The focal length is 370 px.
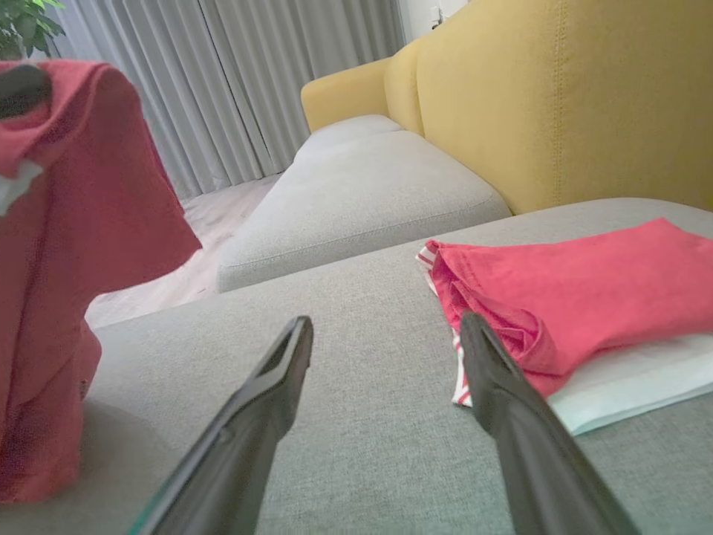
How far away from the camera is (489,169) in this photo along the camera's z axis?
29.97 inches

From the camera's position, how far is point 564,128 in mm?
516

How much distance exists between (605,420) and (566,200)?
47.3 cm

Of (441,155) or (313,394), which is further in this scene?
(441,155)

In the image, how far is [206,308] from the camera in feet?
1.37

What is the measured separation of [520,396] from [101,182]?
160 millimetres

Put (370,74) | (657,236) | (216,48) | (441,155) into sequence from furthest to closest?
(216,48), (370,74), (441,155), (657,236)

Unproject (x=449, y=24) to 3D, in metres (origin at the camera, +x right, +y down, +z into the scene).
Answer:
(0.247, -0.640, 0.994)

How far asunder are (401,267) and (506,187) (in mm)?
409

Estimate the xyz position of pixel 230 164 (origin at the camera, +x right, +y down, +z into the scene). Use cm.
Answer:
(-117.2, -95.6, 359.7)

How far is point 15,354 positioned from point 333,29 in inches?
143.33

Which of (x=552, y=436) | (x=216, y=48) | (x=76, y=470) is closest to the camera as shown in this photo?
(x=552, y=436)

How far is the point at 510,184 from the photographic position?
2.181 ft

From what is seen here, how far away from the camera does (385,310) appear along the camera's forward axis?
11.89 inches

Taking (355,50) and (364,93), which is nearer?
(364,93)

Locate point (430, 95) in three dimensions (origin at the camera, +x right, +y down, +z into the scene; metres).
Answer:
(0.249, -0.575, 1.259)

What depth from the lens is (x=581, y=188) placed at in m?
0.54

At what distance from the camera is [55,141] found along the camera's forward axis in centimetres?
11.1

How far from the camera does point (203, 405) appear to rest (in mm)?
254

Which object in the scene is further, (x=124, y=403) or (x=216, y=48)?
(x=216, y=48)

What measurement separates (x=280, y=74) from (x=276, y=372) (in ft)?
12.15

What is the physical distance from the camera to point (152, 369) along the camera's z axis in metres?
0.32

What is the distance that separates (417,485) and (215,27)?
383.6 cm
